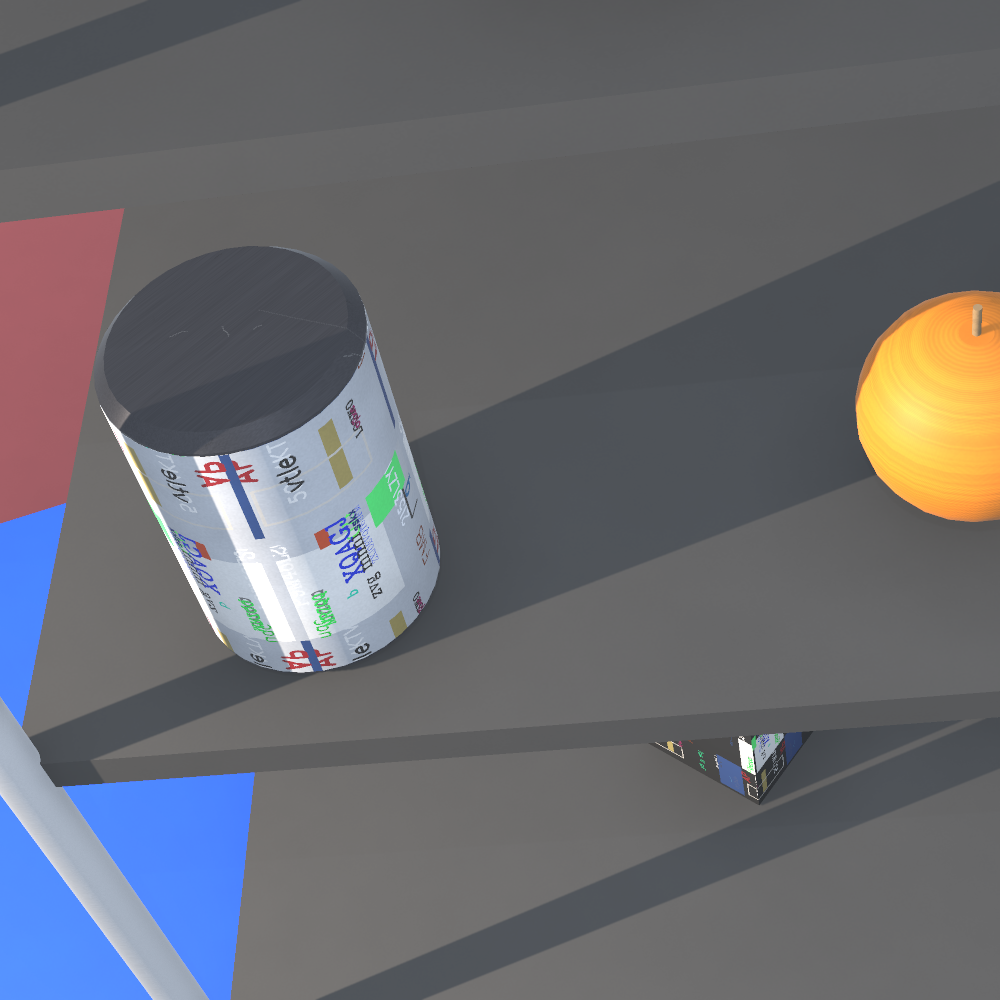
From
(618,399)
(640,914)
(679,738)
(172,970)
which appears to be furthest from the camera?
(640,914)

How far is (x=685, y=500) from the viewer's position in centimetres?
58.1

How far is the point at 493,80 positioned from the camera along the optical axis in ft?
1.215

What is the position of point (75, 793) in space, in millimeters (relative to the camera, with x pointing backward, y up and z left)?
(-839, -129, 186)

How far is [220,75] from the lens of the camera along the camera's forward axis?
38.6cm

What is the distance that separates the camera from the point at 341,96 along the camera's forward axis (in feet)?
1.230

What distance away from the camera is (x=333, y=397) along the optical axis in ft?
1.594

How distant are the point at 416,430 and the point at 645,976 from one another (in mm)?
245

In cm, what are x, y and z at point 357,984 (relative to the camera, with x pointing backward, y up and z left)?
(-74.3, -18.9, 5.5)

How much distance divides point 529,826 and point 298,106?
45.3 centimetres

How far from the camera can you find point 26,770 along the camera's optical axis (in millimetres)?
554

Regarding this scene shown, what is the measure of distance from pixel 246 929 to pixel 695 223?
1.099 ft

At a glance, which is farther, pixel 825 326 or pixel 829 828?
pixel 829 828

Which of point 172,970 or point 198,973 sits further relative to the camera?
point 198,973

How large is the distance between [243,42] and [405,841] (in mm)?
452

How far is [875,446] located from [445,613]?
0.135 metres

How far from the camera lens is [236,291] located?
20.08 inches

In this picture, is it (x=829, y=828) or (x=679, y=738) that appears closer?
(x=679, y=738)

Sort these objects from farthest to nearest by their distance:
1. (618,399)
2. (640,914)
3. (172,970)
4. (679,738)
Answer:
(640,914) > (172,970) > (618,399) > (679,738)

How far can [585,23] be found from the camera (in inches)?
14.82

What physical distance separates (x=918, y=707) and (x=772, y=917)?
227 mm

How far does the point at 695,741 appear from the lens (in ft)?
2.478

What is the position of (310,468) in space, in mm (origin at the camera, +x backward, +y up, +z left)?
(-494, 8, 49)
